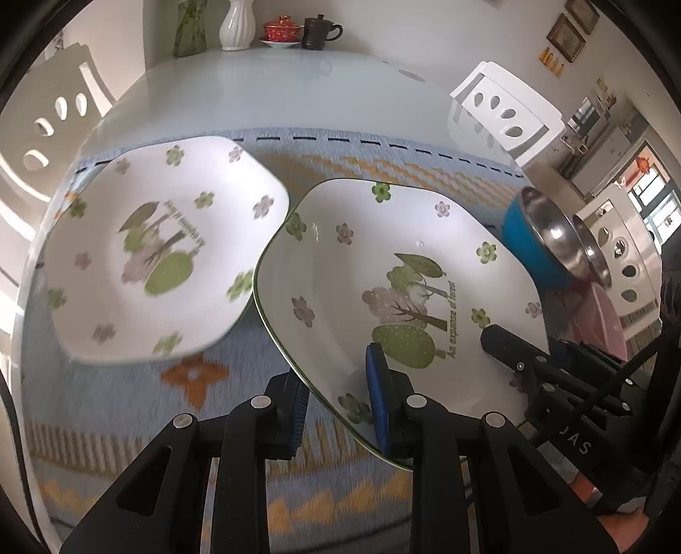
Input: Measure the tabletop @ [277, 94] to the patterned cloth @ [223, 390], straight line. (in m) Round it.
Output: 0.38
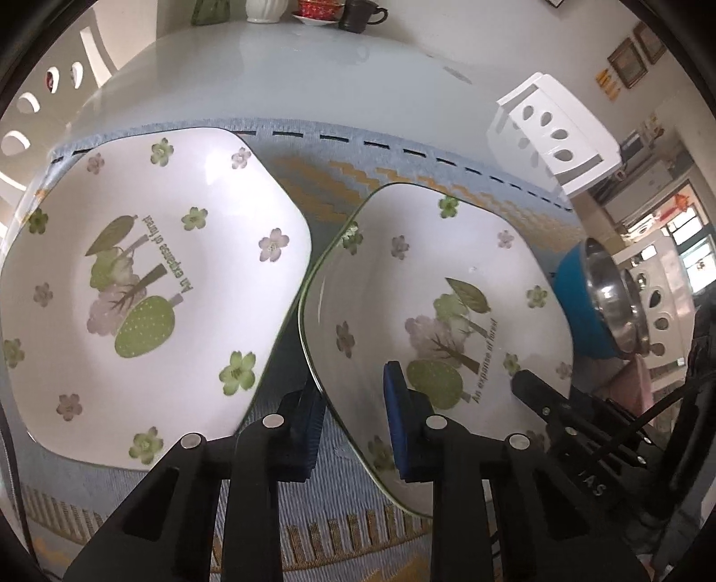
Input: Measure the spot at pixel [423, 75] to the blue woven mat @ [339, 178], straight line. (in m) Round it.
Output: 0.40
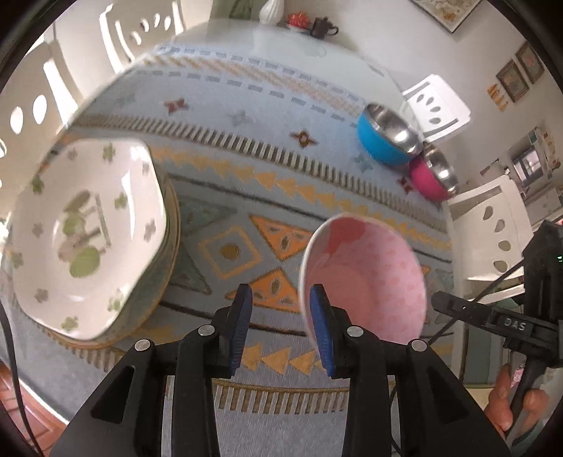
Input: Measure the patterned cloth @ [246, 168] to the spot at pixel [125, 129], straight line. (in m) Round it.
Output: 0.19
